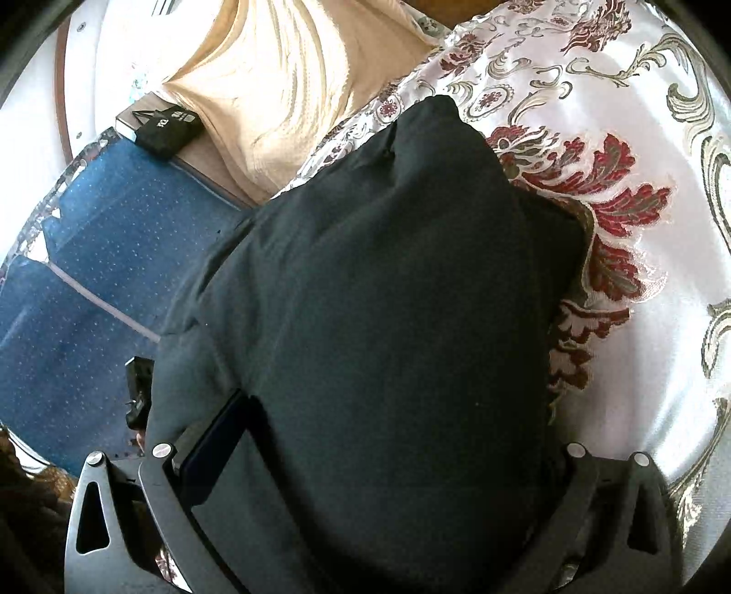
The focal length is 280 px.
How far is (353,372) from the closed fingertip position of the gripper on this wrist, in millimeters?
39

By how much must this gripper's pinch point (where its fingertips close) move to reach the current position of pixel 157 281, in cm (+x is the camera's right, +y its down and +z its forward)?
(-83.9, -15.6, 78.1)

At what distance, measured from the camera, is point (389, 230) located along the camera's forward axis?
11.0 centimetres

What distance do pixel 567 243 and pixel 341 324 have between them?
0.305 ft

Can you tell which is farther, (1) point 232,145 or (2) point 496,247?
(1) point 232,145

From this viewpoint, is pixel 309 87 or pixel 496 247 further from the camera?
pixel 309 87

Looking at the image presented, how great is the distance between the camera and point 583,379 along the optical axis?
71 millimetres

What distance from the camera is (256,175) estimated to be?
3.798 ft

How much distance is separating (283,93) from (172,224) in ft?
2.465

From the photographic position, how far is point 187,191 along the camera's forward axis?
3.577 ft

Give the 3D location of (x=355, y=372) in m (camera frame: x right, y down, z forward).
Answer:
(-0.003, 0.020, 0.094)

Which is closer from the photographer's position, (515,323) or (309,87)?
(515,323)

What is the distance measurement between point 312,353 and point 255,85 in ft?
4.907

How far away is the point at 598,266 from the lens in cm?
7.5

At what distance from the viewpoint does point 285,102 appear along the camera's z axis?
92.6 centimetres

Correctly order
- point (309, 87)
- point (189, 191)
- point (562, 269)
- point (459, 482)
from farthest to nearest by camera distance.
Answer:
point (189, 191), point (309, 87), point (562, 269), point (459, 482)

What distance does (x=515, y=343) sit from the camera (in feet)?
0.247

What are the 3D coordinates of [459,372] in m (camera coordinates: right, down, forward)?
(0.027, 0.018, 0.078)

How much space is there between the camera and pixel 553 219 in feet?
0.298

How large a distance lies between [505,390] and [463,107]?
11.47 inches

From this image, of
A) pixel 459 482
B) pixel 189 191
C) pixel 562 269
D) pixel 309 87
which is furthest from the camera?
pixel 189 191

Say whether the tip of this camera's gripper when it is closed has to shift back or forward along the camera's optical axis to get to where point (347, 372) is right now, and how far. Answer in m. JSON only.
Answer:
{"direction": "back", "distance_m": 0.034}

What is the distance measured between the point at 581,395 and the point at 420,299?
6.5 cm

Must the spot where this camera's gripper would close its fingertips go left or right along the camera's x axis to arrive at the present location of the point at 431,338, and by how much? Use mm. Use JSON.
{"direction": "right", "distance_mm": 19}

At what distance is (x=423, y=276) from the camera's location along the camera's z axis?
94mm

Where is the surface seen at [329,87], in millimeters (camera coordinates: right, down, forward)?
(-136, -855, 821)
